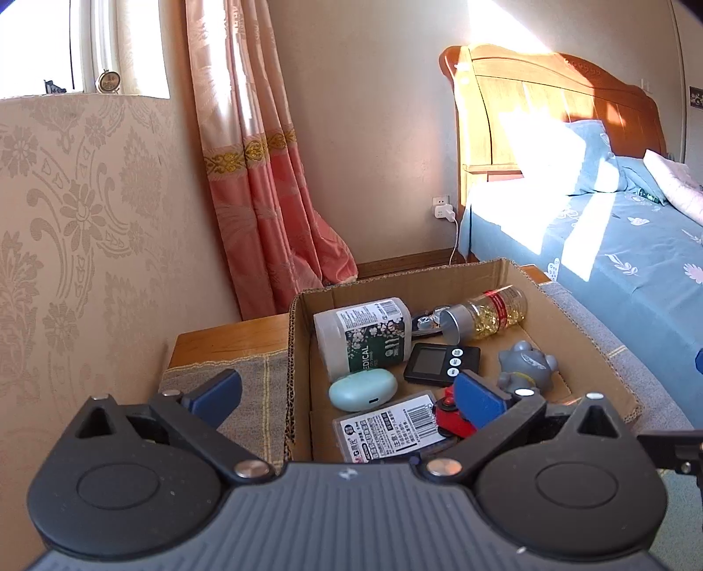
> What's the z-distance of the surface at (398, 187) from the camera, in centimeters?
Looks like 138.1 centimeters.
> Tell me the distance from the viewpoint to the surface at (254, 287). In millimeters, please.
It's about 866 millimeters away.
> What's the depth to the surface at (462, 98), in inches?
I'd say 42.1 inches.
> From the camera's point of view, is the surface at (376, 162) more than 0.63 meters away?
yes
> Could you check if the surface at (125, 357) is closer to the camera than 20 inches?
yes
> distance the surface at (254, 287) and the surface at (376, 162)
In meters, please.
Best guess: 0.792 meters.
